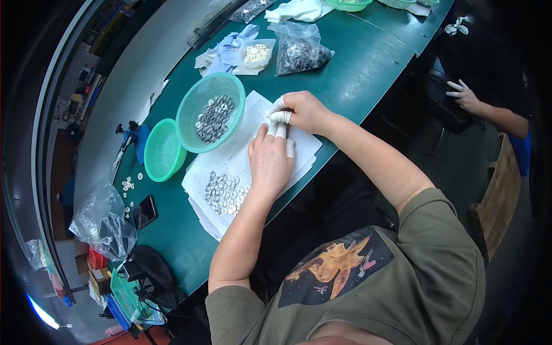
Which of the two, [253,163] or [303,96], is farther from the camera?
[253,163]

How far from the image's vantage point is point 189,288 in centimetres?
41.4

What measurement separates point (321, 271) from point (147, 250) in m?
0.558

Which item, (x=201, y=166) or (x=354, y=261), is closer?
(x=354, y=261)

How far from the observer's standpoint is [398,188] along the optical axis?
24.8 centimetres

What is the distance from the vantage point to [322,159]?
327 mm

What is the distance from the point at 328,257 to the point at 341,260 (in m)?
0.029

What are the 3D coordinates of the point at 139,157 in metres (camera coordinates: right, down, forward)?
(-0.456, -0.066, 0.483)

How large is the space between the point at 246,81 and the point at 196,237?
0.407 metres

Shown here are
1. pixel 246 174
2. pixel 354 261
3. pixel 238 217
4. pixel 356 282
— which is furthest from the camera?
pixel 246 174

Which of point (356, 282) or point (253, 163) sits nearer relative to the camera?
point (356, 282)

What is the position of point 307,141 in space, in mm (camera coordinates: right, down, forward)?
(68, -67, 333)

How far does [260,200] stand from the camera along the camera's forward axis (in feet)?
0.960

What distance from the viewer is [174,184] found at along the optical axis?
43.5 centimetres

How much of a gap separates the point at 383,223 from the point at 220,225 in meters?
0.478

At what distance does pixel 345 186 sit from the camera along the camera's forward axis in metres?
0.495

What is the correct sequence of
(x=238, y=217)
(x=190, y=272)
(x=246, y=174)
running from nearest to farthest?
(x=238, y=217)
(x=246, y=174)
(x=190, y=272)

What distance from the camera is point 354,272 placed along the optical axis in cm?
22.3

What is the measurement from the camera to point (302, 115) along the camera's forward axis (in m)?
0.277

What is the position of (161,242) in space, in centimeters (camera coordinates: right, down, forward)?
(-35.0, 20.7, 45.2)

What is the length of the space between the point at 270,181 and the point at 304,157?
0.292 ft

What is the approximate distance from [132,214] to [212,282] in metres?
0.463

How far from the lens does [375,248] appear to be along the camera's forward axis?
0.739 feet
